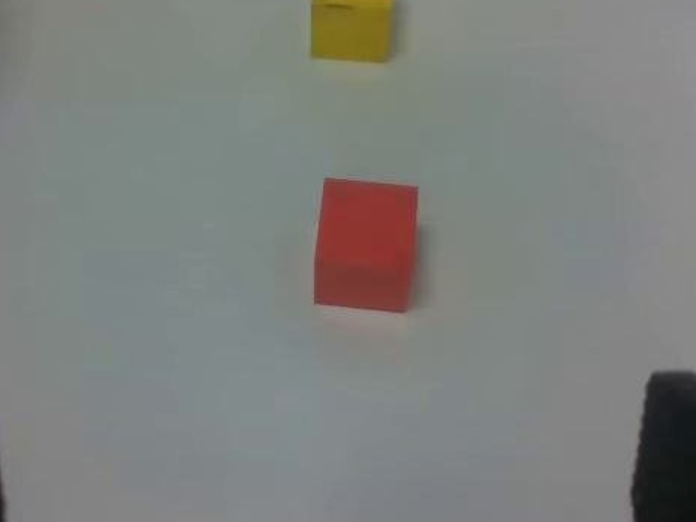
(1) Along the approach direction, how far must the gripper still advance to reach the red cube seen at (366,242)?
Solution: The fingertips would come level with the red cube seen at (366,242) after a forward move of 0.234 m.
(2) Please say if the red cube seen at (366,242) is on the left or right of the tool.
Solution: The red cube seen at (366,242) lies to the gripper's right.
